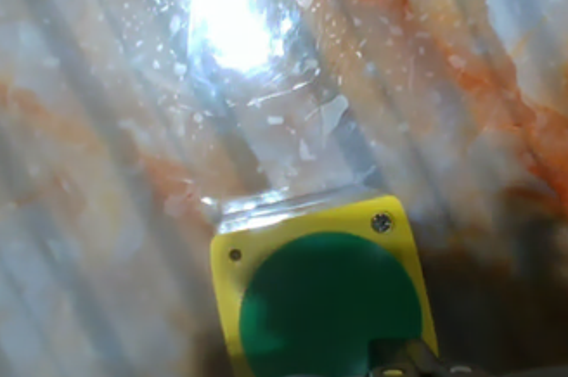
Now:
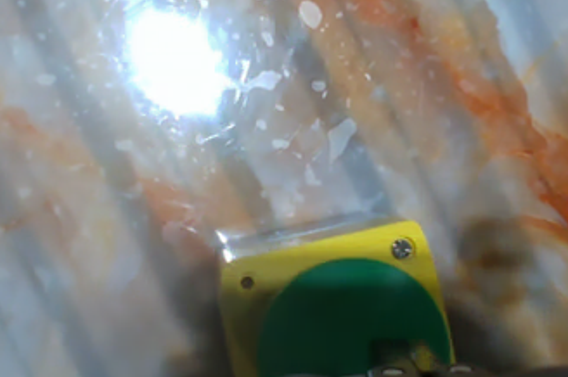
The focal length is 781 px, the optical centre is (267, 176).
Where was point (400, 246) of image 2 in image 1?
[381, 220]
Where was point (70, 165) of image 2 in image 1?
[76, 143]
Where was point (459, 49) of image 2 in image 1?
[449, 25]
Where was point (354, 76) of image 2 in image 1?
[345, 54]
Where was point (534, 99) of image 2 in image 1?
[523, 73]
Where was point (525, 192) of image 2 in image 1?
[514, 164]
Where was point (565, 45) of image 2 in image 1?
[554, 19]
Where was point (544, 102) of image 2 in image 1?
[533, 76]
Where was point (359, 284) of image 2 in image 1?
[335, 255]
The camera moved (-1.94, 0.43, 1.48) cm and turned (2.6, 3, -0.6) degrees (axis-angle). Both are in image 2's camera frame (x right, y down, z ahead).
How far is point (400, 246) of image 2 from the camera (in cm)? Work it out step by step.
Match in image 1: (381, 220)
Lens distortion: small
Corrected for the turn = (381, 220) rotated by (-2.6, -3, 0.6) degrees = (339, 256)
Disparity in x = 339 - 400 = -61 px
Pixels from centre = 339 - 267 = 72 px
Depth = (focal length * move right - pixels from centre * move ahead) / disparity = (781 * (-1.94) - 72 * 1.48) / (-61) = (-1515.14 - 106.56) / (-61) = -1621.7 / (-61) = 26.6 cm
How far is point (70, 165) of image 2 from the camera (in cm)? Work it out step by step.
Match in image 1: (76, 143)
Lens distortion: small
Corrected for the turn = (76, 143) rotated by (-2.6, -3, 0.6) degrees = (32, 176)
Disparity in x = 32 - 70 = -38 px
Pixels from centre = 32 - 267 = -235 px
Depth = (focal length * move right - pixels from centre * move ahead) / disparity = (781 * (-1.94) - (-235) * 1.48) / (-38) = (-1515.14 - (-347.8)) / (-38) = -1167.34 / (-38) = 30.7 cm
